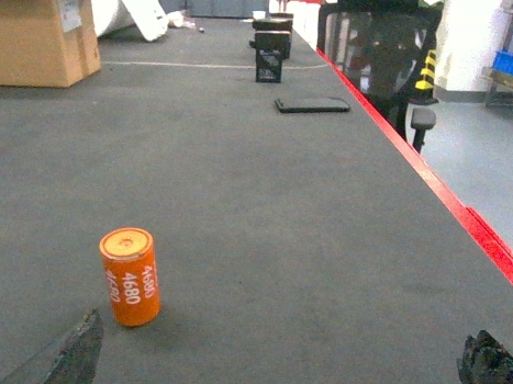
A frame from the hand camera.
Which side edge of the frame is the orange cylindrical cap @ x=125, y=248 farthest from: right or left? right
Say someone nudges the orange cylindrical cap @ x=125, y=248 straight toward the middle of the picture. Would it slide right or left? right
